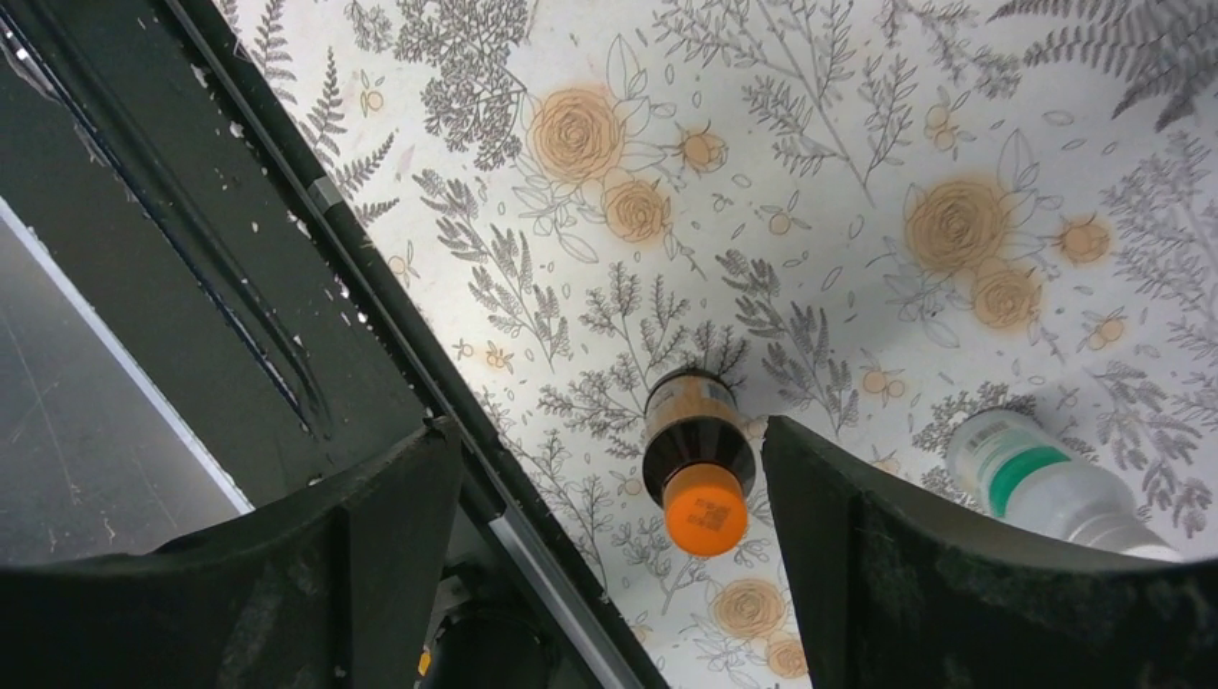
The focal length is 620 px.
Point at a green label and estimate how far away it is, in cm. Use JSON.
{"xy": [1033, 458], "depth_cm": 25.2}
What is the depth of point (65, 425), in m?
0.327
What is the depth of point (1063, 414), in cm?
29.3
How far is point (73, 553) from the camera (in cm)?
35.2
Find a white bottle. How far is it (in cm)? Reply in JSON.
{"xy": [1050, 494], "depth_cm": 23.5}
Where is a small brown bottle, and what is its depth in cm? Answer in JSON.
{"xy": [700, 465], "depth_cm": 22.1}
